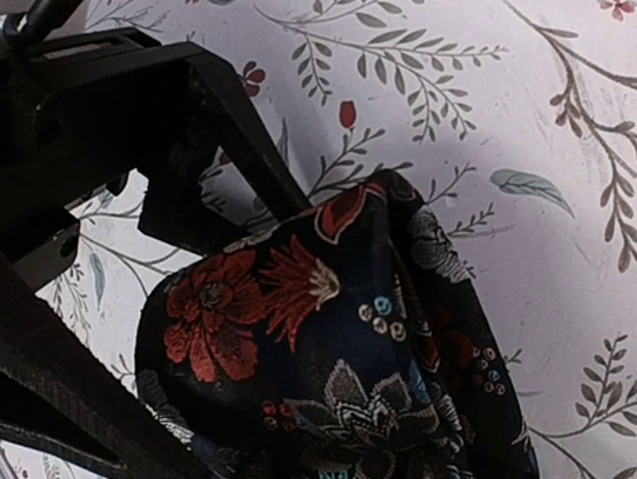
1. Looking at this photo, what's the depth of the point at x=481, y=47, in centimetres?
~12.7 centimetres
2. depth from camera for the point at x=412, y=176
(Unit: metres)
~0.134 metres
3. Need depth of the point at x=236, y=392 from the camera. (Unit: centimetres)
~9.0 centimetres
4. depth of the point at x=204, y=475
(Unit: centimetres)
~7.3 centimetres
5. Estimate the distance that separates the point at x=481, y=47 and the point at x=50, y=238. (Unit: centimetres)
~13.8 centimetres
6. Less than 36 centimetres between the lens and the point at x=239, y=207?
yes
